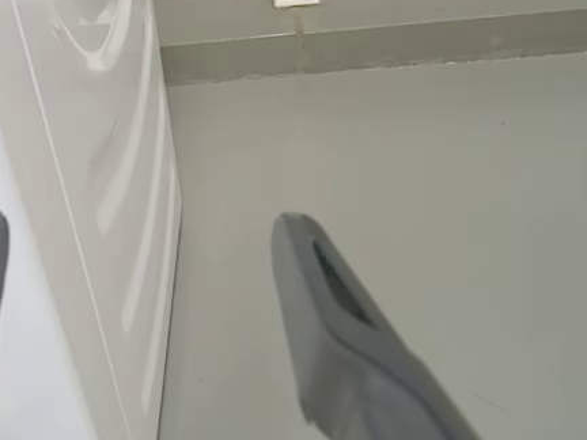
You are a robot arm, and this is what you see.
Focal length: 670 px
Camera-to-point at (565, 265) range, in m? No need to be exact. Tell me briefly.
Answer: The camera is 0.79 metres from the point at (565, 265).
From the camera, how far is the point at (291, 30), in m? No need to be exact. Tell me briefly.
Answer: 1.12 metres or so.
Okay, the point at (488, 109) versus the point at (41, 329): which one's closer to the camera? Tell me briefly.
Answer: It's the point at (41, 329).
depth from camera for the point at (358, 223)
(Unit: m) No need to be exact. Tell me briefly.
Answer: The camera is 0.85 metres from the point at (358, 223).
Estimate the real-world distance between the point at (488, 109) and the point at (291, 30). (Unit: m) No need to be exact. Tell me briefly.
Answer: The distance is about 0.32 metres.
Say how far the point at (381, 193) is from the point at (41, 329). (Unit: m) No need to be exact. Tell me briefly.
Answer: That's roughly 0.62 metres.
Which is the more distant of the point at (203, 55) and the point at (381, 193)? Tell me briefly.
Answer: It would be the point at (203, 55).
